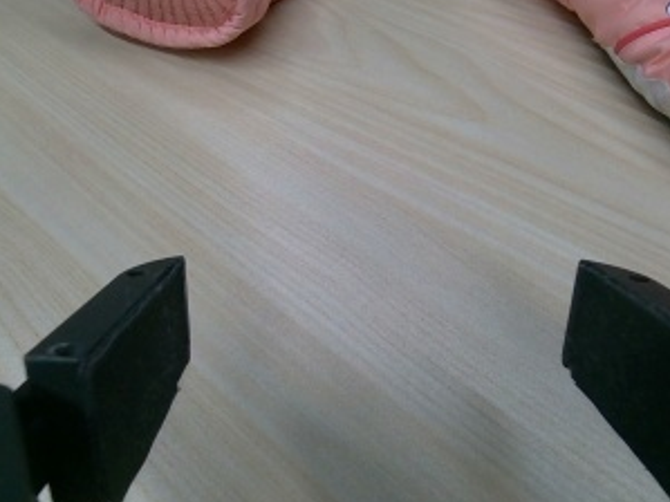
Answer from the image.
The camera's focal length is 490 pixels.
### From where the camera stands, is point x=155, y=375 or point x=184, y=415 closer?
A: point x=155, y=375
B: point x=184, y=415
A

### Is point x=411, y=489 or point x=664, y=113 the nearer one?
A: point x=411, y=489
B: point x=664, y=113
A

### Relative to the camera, is point x=404, y=366 farther off than point x=153, y=86?
A: No
B: Yes
A

### how far away is point x=359, y=341 from the camera in this shot
A: 24.1 cm
B: 13.5 cm
B

